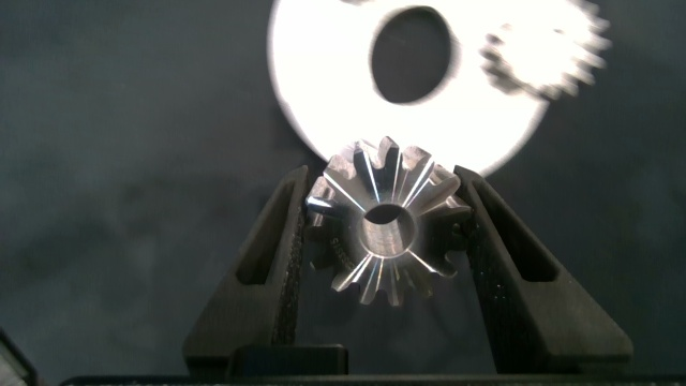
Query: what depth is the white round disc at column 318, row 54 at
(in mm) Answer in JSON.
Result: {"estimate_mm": 171}
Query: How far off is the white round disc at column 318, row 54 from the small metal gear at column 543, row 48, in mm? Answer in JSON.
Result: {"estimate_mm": 100}
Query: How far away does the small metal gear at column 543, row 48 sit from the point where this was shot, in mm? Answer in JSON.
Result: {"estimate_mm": 146}
